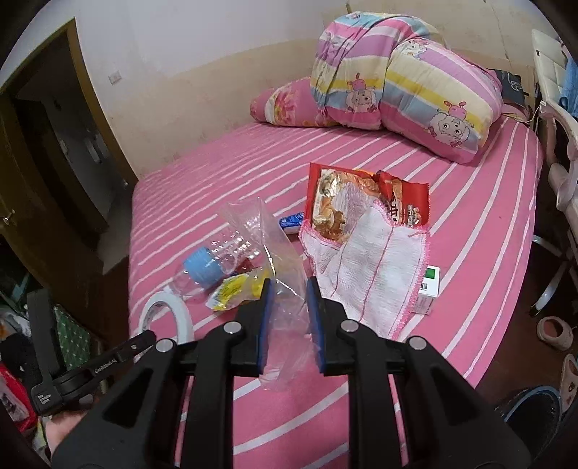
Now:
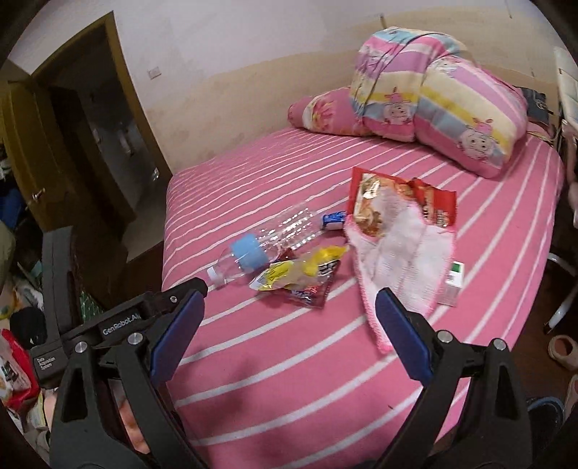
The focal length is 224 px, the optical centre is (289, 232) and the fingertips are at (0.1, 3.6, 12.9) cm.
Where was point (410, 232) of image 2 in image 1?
[374, 237]
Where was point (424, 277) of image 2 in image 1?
[392, 289]
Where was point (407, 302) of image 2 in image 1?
[374, 318]
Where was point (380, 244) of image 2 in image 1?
[341, 251]
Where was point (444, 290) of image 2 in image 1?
[417, 301]
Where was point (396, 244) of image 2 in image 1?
[359, 252]
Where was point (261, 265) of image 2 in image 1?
[217, 280]
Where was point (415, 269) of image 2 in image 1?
[382, 280]
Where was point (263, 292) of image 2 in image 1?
[218, 312]
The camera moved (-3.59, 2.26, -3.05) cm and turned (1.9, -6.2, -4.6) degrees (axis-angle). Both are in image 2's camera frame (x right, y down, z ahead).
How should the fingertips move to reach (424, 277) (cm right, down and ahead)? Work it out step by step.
Match in image 1: (392, 289)
Lens distortion: large, but it mostly cancels out here
With the camera's turn undone = (392, 289) rotated by (-1.9, 6.2, 4.6) degrees = (419, 310)
Disparity in y = 310 - 277 = 33 px
Pixels from centre = 310 - 232 = 78 px
Depth = (focal length * move down - pixels from centre * move ahead) / disparity = (224 * 2.26 - 78 * (-3.05)) / 33 = (506.24 - (-237.9)) / 33 = 744.14 / 33 = 22.5 cm
Right of the camera ~ 15.8 cm
Down from the camera ~ 5.4 cm
From the fingertips = (right, down, depth) - fingertips = (15.8, 5.4, 22.5) - (0.1, 3.6, 12.9) = (15.7, 1.8, 9.6) cm
If I closed now, would that point be between the fingertips? no
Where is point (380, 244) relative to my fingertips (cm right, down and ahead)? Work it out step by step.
Match in image 1: (341, 251)
Lens distortion: small
With the camera's turn undone = (341, 251) rotated by (-1.9, 6.2, 4.6) degrees = (365, 264)
Disparity in y = 264 - 244 = 20 px
Pixels from centre = 264 - 232 = 32 px
Depth = (focal length * move down - pixels from centre * move ahead) / disparity = (224 * 2.26 - 32 * (-3.05)) / 20 = (506.24 - (-97.6)) / 20 = 603.84 / 20 = 30.2 cm
Right of the camera ~ 13.0 cm
Down from the camera ~ 1.7 cm
From the fingertips = (right, down, depth) - fingertips = (13.0, 1.7, 30.2) - (0.1, 3.6, 12.9) = (12.9, -1.9, 17.3) cm
If I closed now, would that point be between the fingertips? no
